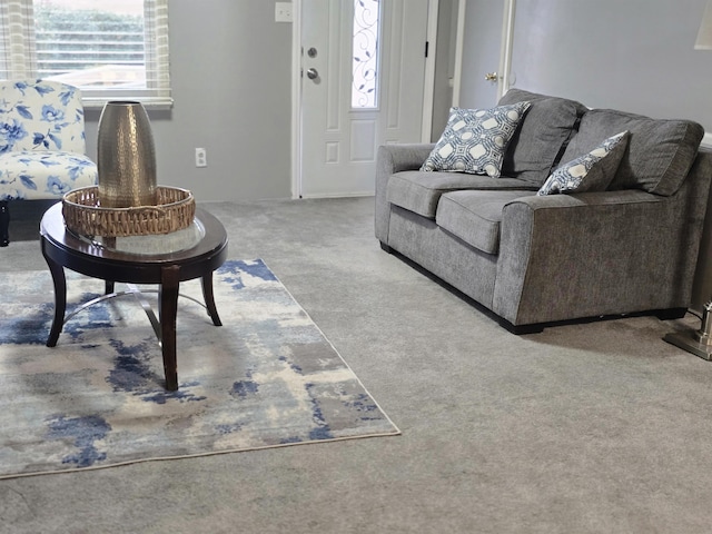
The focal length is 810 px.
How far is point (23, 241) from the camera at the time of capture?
436 cm

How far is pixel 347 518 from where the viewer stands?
2.03 m

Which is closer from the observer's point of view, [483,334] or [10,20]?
[483,334]

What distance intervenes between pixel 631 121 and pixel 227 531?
2526 mm

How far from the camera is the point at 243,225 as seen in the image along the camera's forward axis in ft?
16.2

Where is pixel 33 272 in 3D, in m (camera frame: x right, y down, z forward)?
(-1.54, 0.02, 3.84)

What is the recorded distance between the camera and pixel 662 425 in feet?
8.49

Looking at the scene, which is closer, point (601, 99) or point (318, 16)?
point (601, 99)

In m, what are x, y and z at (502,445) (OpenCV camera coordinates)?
(0.44, 0.54, 2.42)

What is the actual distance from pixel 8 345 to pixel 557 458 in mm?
1993

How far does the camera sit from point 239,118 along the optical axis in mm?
5449

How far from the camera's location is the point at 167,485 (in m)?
2.14

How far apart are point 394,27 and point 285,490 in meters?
4.23

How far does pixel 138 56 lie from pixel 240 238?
147 centimetres

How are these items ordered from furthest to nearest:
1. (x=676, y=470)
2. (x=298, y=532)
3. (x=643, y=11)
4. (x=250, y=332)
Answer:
(x=643, y=11), (x=250, y=332), (x=676, y=470), (x=298, y=532)

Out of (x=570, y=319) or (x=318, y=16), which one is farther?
(x=318, y=16)

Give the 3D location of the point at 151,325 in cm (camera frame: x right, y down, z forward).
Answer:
(-79, 23, 311)

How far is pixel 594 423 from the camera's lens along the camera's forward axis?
2.58 m

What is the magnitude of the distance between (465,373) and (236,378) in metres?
0.83

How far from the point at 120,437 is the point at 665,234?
2.33 meters

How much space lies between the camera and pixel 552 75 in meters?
4.59

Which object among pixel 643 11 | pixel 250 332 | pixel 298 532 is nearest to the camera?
pixel 298 532

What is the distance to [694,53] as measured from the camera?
3.57 m
